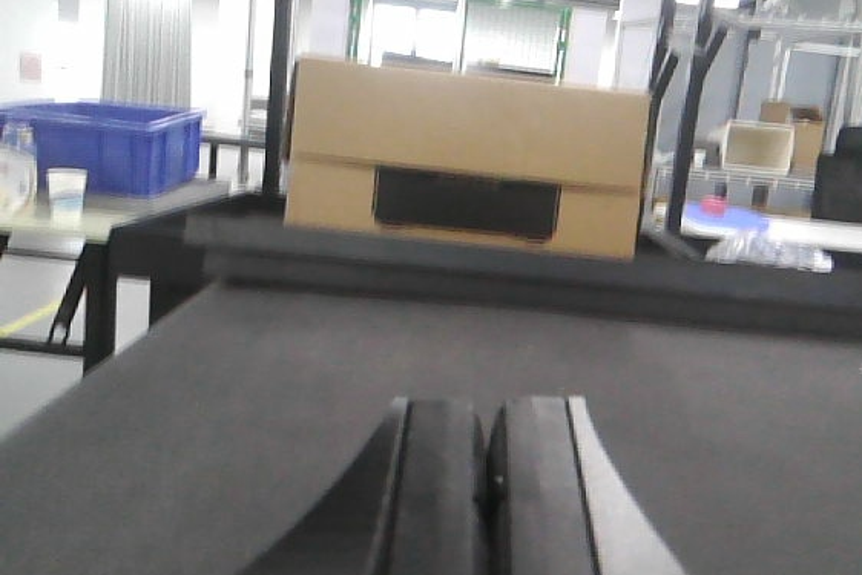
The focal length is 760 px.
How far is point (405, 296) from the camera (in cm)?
95.1
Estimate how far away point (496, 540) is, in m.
0.082
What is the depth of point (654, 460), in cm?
56.7
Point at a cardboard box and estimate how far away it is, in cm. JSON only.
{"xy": [414, 152], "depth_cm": 92.9}
